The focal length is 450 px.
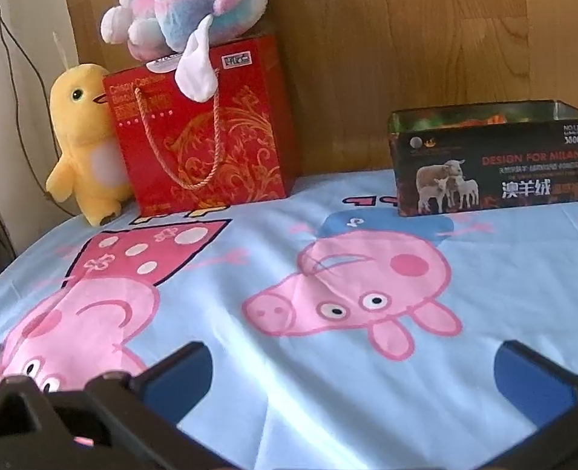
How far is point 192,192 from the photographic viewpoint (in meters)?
0.56

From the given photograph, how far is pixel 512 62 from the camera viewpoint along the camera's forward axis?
0.49 metres

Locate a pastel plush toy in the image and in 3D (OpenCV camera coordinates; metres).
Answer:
[191,0], at (-0.110, -0.244, 0.423)

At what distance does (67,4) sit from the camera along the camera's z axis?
0.60m

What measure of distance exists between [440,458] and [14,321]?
41.5cm

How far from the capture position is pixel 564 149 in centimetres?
35.4

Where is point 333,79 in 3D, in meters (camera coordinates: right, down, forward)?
(0.054, -0.203, 0.563)

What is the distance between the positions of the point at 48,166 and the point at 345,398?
72.9cm

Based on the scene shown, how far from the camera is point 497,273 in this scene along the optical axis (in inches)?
11.94

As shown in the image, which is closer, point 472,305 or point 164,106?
point 472,305

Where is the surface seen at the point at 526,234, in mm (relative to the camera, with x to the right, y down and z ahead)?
(198, -1, 340)

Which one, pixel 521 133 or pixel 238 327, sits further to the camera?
pixel 521 133

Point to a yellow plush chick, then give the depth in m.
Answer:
(85, 140), 0.542 m

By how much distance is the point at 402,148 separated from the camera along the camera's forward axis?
0.39 m

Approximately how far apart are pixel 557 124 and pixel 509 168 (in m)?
0.06

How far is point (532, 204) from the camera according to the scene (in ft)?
1.26

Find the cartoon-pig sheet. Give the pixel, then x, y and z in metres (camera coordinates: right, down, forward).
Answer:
(348, 261), at (0.049, 0.022, 0.368)

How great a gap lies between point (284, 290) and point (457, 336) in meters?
0.14

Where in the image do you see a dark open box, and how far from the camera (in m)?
[494,161], 0.377 m

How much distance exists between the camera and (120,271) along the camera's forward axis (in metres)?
0.45

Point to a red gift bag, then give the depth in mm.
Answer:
(203, 134), 517 mm

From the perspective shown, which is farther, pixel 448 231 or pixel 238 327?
pixel 448 231
